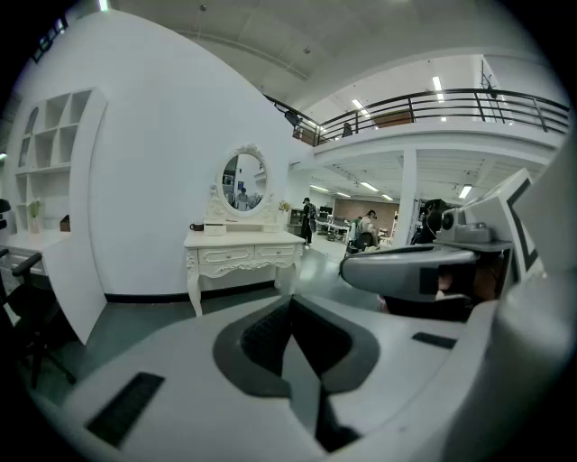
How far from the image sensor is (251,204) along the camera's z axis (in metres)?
1.35

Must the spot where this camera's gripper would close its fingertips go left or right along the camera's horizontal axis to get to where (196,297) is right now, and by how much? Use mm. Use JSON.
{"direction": "left", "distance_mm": 669}

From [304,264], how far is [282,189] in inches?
71.76

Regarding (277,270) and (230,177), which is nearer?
(230,177)

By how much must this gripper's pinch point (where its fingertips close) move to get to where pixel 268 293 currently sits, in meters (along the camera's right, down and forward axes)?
(-0.252, 0.683, 1.425)

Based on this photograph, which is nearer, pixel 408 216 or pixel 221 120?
pixel 221 120

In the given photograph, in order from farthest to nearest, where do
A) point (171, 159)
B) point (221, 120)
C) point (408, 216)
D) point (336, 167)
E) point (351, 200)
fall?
point (351, 200), point (336, 167), point (408, 216), point (221, 120), point (171, 159)

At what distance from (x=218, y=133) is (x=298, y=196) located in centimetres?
391.0

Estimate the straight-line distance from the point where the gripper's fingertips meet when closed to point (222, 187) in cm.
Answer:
125.6

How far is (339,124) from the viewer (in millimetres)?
3065

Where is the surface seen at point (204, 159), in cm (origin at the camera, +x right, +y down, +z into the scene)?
(-73.4, -63.6, 99.0)

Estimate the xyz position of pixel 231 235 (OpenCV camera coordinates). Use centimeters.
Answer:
(-47.9, 2.4, 108.3)

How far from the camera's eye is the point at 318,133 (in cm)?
337.9

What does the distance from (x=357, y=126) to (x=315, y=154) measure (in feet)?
4.40

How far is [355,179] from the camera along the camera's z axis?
446.2 centimetres

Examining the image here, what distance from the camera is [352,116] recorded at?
2.79m

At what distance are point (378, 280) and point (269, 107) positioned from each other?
1.77m

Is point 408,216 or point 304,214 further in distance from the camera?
point 304,214

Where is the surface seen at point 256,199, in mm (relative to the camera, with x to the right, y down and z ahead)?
(-336, -338, 1377)

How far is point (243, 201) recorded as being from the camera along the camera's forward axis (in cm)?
130.3

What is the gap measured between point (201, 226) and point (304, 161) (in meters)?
3.52

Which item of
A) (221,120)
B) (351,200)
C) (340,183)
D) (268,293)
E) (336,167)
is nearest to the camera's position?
(221,120)

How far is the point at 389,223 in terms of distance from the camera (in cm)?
512.8

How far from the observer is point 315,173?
459.0 cm

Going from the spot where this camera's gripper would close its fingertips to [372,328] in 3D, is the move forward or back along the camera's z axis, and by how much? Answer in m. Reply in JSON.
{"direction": "back", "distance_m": 0.051}

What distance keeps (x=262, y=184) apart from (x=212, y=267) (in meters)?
0.95

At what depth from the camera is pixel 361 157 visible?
2.70 m
